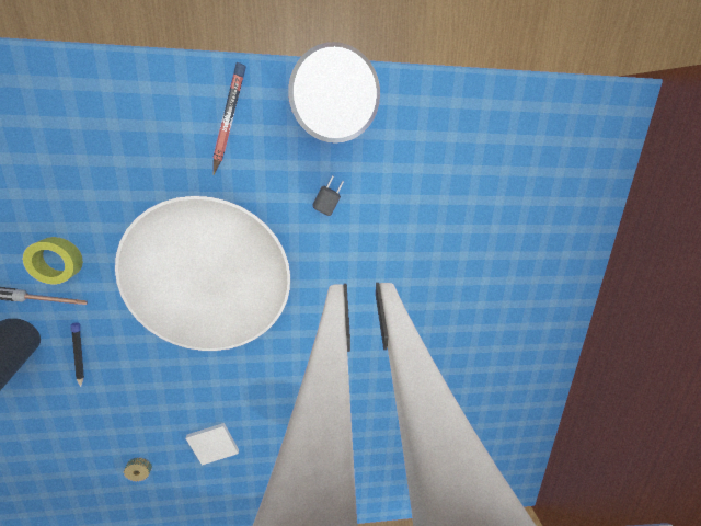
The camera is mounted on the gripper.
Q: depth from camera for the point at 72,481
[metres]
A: 0.530 metres
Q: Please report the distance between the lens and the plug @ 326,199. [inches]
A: 16.3 inches
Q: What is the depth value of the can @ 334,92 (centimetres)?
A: 29.3 centimetres
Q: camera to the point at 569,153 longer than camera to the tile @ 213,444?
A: No
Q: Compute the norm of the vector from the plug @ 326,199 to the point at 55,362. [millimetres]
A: 397 millimetres
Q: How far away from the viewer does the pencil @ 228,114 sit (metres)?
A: 0.380 metres
